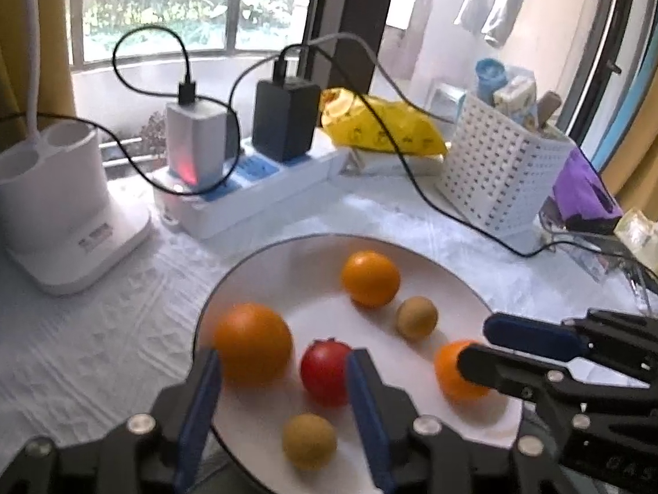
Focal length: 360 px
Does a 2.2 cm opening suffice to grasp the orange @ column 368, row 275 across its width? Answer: no
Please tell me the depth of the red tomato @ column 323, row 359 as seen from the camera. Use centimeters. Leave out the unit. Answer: 15.7
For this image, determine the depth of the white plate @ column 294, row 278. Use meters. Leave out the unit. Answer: 0.216
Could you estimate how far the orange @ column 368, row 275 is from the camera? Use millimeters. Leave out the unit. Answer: 207
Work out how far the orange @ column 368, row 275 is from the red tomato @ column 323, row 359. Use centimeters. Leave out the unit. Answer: 7.1
